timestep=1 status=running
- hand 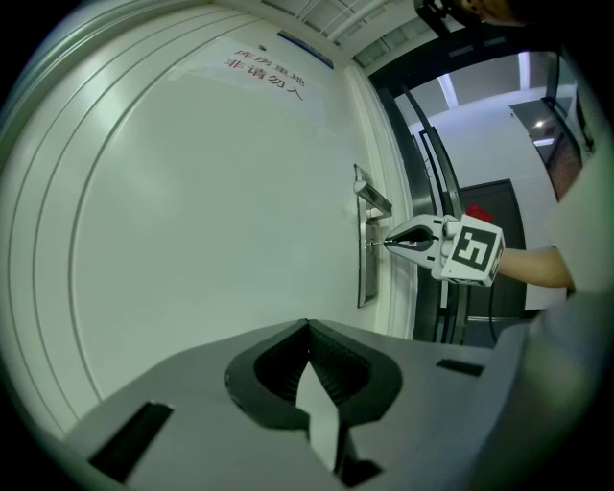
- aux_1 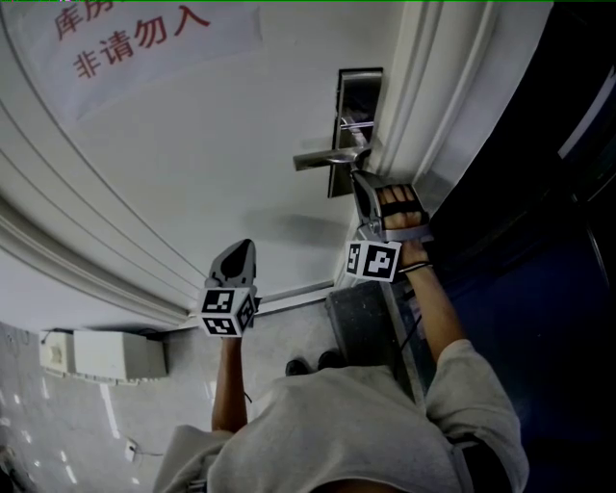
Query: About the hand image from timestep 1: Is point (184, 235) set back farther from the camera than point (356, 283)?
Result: no
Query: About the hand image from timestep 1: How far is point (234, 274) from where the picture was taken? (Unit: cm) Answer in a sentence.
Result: The distance between the camera and point (234, 274) comes out to 15.5 cm.
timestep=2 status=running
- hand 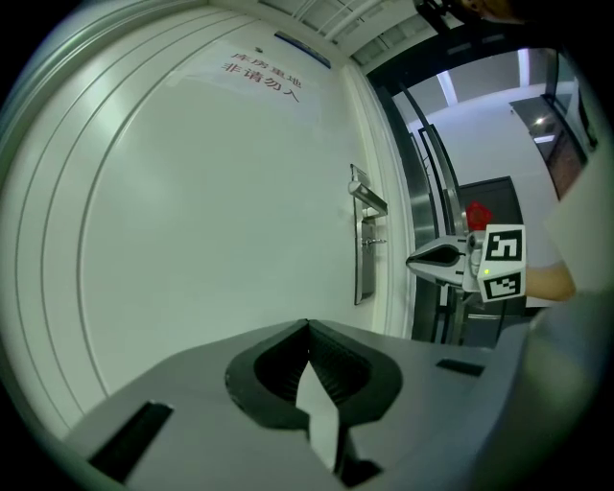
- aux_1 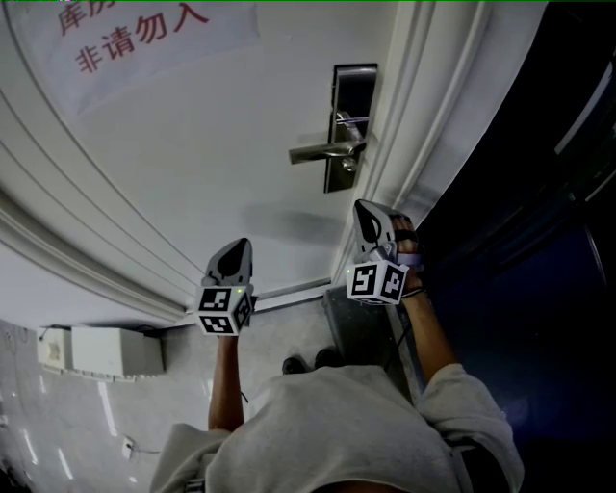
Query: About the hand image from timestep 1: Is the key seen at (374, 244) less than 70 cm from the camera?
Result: yes
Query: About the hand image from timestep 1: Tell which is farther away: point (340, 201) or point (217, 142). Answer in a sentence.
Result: Measured from the camera, the farther of point (340, 201) and point (217, 142) is point (340, 201).
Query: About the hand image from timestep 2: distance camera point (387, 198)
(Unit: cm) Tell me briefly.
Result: Point (387, 198) lies at roughly 37.5 cm from the camera.
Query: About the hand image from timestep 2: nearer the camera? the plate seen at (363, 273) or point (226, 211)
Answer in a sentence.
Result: Of the plate seen at (363, 273) and point (226, 211), the shallower in depth is point (226, 211).
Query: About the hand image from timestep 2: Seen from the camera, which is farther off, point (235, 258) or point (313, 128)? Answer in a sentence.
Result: Between point (313, 128) and point (235, 258), the one that lies farther from the camera is point (313, 128).
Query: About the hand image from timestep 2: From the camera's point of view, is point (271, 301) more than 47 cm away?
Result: no
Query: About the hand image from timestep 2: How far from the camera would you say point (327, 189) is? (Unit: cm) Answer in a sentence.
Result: The distance between the camera and point (327, 189) comes out to 27.6 cm.
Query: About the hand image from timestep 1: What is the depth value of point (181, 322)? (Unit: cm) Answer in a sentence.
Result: The estimated depth of point (181, 322) from the camera is 11.3 cm.
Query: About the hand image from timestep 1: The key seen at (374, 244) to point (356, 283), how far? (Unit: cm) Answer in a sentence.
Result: distance from the key seen at (374, 244) to point (356, 283) is roughly 10.7 cm
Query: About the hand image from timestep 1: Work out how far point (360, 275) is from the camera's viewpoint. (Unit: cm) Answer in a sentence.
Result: As far as I can tell, point (360, 275) is 29.2 cm from the camera.
